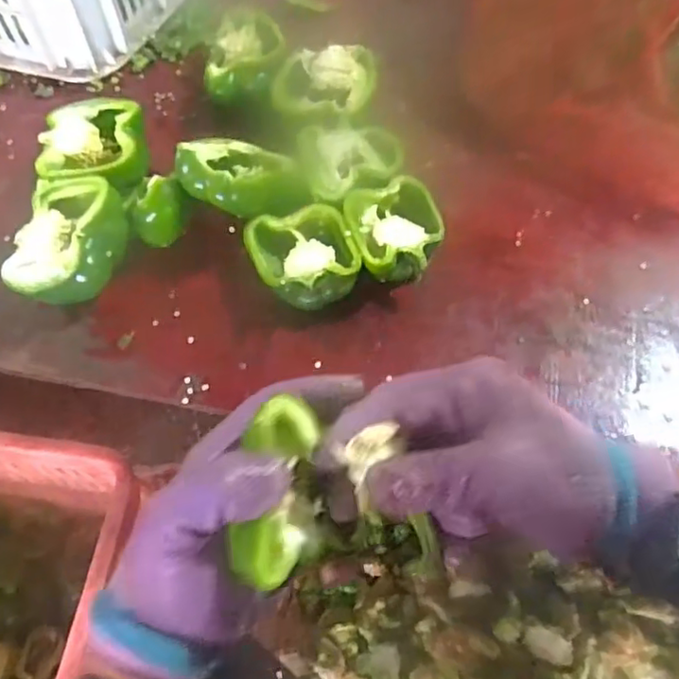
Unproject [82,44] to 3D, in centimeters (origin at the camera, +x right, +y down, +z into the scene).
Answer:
(-24.2, -27.8, 57.8)

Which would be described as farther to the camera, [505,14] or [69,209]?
[505,14]

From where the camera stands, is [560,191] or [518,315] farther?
[560,191]

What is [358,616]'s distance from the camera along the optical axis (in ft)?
1.918

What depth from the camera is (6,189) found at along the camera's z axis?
0.522 m

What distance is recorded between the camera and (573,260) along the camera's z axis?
18.14 inches

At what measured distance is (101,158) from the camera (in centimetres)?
48.9

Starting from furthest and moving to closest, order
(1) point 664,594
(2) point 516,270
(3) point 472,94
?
(3) point 472,94, (2) point 516,270, (1) point 664,594

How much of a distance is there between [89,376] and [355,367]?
7.17 inches

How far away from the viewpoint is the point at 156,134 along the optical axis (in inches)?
22.32

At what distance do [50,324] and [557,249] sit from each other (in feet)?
1.244

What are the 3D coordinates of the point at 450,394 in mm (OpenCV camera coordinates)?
(47, 24, 262)

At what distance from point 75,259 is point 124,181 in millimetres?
90

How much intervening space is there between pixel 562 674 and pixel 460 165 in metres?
0.447

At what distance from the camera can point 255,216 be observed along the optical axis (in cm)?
45.0

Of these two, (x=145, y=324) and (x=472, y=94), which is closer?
(x=145, y=324)

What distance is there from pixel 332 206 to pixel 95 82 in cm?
31.9

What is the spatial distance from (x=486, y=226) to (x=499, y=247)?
0.075 feet

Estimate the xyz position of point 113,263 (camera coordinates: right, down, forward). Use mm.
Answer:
(-165, -56, 448)

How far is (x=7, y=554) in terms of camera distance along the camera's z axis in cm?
64.1

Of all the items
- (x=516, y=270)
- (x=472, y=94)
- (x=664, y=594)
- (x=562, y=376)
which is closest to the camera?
(x=664, y=594)

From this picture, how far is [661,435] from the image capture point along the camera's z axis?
38.6 centimetres

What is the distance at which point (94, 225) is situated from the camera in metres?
0.426
